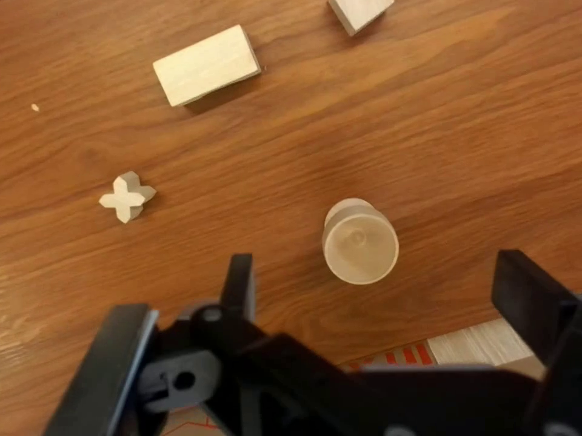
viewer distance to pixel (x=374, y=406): 3in
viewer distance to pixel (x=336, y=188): 13in
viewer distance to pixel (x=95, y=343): 4in
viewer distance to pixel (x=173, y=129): 12in
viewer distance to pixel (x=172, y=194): 13in
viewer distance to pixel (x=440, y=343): 13in
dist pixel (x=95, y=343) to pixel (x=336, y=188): 9in
